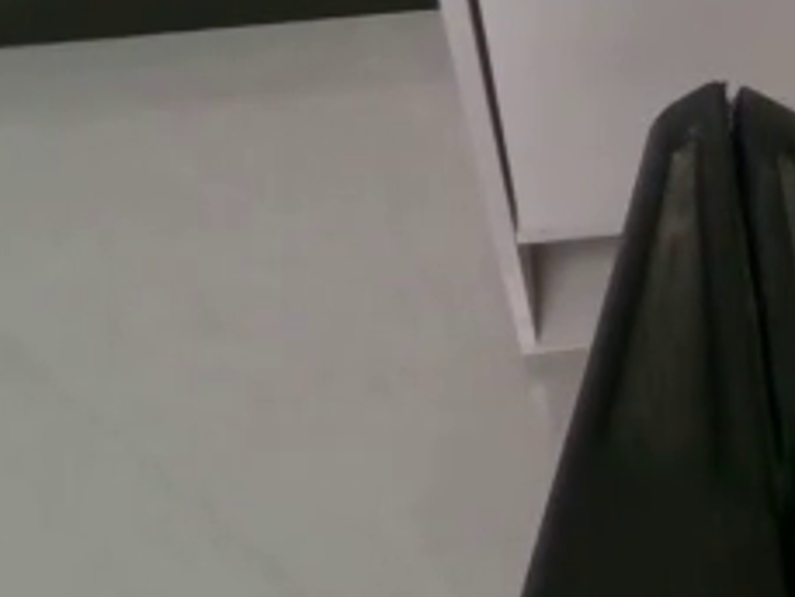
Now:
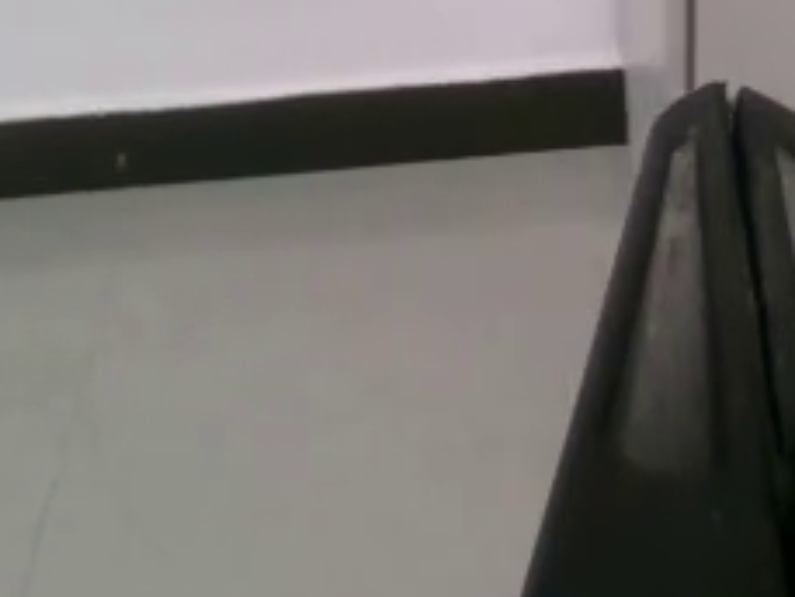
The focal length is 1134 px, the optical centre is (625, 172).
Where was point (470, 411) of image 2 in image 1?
[293, 334]
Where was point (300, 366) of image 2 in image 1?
[104, 277]
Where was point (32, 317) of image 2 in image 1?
out of view
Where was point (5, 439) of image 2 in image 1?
out of view
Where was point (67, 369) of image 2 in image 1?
out of view
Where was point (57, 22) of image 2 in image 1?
out of view
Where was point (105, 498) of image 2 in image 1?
out of view
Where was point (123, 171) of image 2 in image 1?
out of view
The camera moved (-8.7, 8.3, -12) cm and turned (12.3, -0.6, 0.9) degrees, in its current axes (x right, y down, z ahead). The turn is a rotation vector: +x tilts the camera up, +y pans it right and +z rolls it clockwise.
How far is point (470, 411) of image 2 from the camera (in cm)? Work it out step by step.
In image 1: (293, 334)
Lens distortion: small
Without the rotation = (293, 334) rotated by (-12.3, 0.6, -0.9) degrees = (292, 599)
Disparity in y = 599 - 411 = 188 px
Pixels from centre = 599 - 172 = 427 px
Depth = (focal length * move down - pixels from centre * move ahead) / disparity = (1134 * 8.3 - 427 * (-12)) / 188 = (9412.2 - (-5124)) / 188 = 14536.2 / 188 = 77.3 cm
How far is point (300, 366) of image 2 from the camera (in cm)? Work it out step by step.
In image 1: (104, 277)
Lens distortion: small
Without the rotation = (104, 277) rotated by (-12.3, 0.6, -0.9) degrees = (99, 539)
Disparity in x = 99 - 300 = -201 px
Pixels from centre = 99 - 625 = -526 px
Depth = (focal length * move right - pixels from centre * move ahead) / disparity = (1134 * (-8.7) - (-526) * (-12)) / (-201) = (-9865.8 - 6312) / (-201) = -16177.8 / (-201) = 80.5 cm
